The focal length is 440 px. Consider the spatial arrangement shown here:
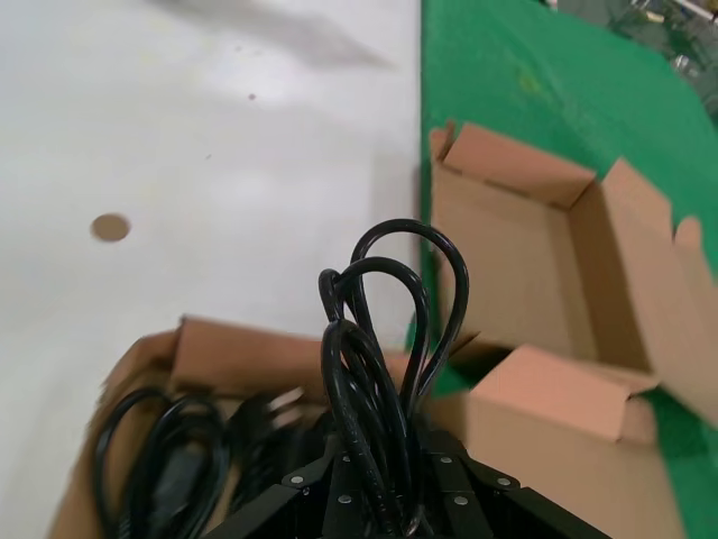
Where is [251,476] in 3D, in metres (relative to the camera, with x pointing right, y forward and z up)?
(-0.066, 0.264, -0.123)

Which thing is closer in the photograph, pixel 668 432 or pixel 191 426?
pixel 191 426

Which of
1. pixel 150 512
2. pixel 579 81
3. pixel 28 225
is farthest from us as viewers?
pixel 579 81

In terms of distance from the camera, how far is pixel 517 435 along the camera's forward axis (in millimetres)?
331

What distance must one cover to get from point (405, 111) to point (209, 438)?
42.1 centimetres

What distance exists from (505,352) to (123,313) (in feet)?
0.92

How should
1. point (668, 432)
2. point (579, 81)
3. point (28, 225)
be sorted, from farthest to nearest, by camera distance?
point (579, 81) > point (668, 432) > point (28, 225)

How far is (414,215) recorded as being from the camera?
449 millimetres

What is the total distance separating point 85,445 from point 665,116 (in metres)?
0.94

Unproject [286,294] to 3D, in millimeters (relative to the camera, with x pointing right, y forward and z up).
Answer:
(-61, 357, -18)

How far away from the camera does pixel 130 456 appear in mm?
250

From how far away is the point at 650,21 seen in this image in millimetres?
3386

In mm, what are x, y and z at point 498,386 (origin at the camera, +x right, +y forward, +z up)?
(102, 326, -85)

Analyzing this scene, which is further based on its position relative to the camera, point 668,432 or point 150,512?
point 668,432

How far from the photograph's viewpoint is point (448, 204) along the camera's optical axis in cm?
46.3

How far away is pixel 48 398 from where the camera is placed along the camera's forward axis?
10.58 inches

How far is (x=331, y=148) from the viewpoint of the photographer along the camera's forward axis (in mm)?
457

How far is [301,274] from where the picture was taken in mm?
372

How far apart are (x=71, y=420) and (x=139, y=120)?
0.865 ft

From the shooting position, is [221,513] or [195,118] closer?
[221,513]

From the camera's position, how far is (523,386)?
334 mm

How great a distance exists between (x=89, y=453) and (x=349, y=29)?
0.56 metres

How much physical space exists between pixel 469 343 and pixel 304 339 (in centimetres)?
12.9
